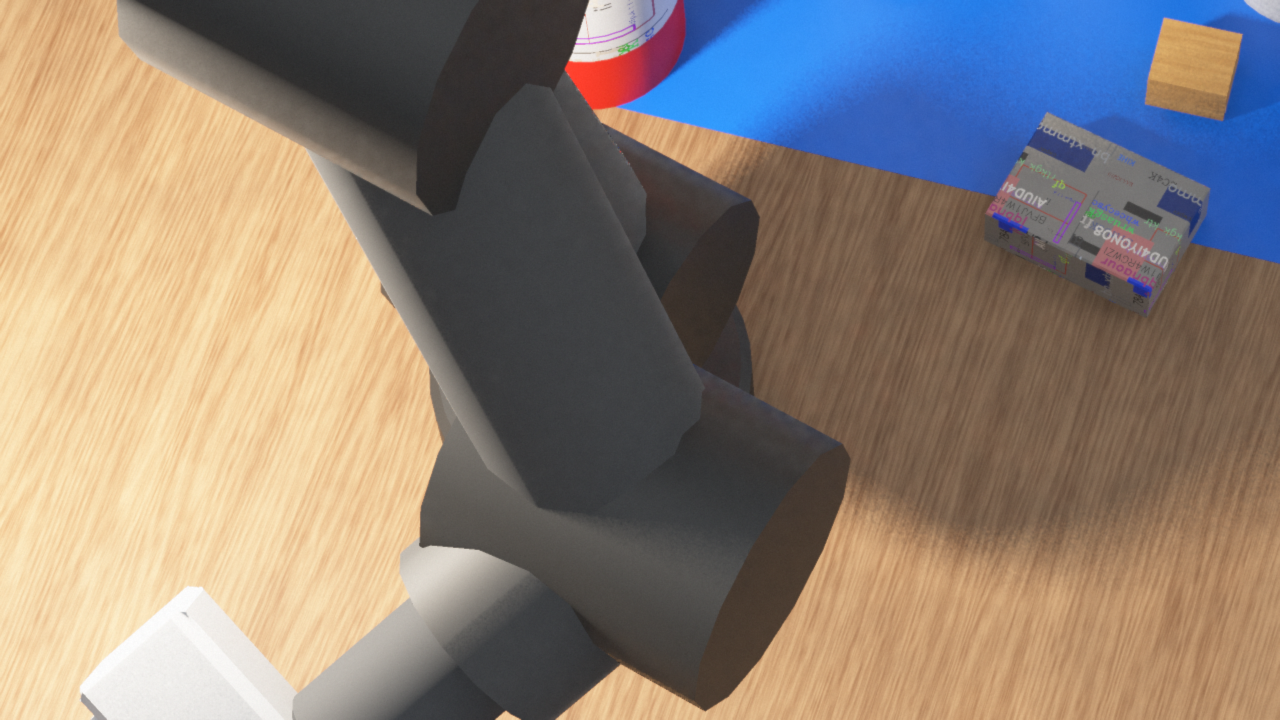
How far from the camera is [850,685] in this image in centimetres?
149.7

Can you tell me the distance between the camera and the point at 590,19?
5.068 ft

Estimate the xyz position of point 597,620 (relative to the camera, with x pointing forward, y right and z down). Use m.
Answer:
(1.231, -0.013, 0.082)

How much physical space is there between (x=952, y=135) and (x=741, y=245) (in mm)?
190

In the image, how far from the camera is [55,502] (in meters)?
1.550

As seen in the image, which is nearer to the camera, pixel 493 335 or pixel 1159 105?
pixel 493 335

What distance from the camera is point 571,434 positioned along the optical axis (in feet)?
3.936

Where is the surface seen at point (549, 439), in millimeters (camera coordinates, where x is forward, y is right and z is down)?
(1200, -28, 24)

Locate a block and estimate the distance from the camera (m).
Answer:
[1193, 69], 1.578 m

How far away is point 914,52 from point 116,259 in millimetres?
338

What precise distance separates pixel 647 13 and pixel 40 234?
266 millimetres

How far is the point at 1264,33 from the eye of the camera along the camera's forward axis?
160.7 centimetres

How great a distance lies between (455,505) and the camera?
1.237 m

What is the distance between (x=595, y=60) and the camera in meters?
1.574

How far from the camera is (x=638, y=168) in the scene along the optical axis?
4.613 feet

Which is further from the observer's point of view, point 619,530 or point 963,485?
point 963,485

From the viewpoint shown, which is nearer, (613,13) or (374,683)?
(374,683)

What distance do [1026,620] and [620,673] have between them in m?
0.157
